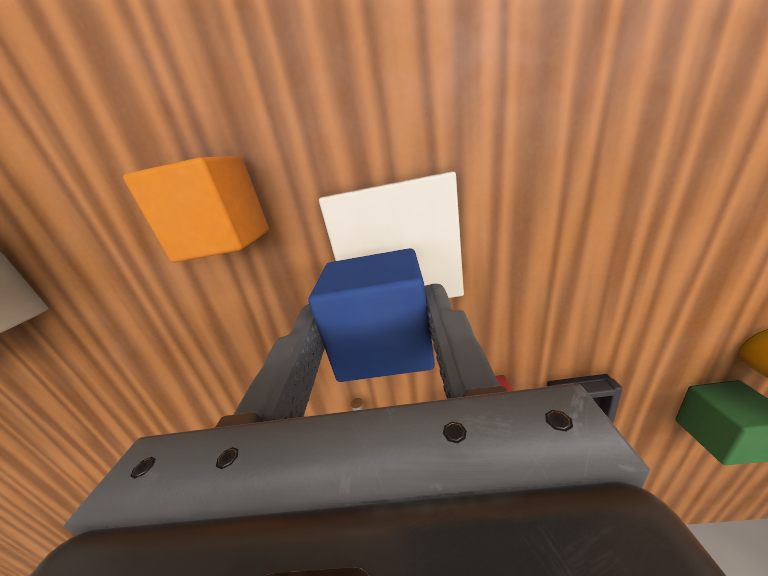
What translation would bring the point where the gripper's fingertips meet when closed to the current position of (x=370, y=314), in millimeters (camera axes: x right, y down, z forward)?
(-1, 1, -21)

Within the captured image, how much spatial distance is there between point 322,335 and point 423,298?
0.054 meters

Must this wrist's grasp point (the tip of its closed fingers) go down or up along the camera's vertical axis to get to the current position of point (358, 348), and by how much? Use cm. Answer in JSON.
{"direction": "down", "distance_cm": 1.9}

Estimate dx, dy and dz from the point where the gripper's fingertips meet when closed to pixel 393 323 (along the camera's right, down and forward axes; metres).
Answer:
(0.010, 0.006, -0.019)

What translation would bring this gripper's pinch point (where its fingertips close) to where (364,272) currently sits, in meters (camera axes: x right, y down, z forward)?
(-0.005, -0.020, -0.010)

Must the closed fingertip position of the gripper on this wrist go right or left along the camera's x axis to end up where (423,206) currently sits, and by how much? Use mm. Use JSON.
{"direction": "right", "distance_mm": 34}

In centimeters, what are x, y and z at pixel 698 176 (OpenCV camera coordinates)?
(22.6, -8.0, 19.9)

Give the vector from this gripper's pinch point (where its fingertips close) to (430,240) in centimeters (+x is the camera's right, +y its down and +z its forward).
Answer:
(4.1, -4.8, 5.9)

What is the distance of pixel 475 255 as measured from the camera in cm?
22.7

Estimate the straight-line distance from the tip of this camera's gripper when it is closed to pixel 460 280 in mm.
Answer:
103

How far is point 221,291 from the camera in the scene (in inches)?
9.59

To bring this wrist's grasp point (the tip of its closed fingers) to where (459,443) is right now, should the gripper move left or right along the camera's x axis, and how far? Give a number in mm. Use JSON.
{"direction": "right", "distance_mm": 20}

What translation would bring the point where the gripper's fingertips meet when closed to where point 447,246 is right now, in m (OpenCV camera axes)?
(0.055, -0.044, 0.061)

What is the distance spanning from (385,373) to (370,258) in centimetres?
6.5

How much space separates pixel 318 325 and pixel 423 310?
0.171ft

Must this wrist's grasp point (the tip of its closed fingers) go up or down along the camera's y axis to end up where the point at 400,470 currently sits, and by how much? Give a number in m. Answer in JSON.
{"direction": "down", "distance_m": 0.023}

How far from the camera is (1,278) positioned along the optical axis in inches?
8.85

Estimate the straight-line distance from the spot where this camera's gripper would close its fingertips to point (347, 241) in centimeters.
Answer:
8.0

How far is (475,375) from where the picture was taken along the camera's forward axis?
0.085m

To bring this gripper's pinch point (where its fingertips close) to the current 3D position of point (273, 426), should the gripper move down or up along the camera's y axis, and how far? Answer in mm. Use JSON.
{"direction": "down", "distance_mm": 22}
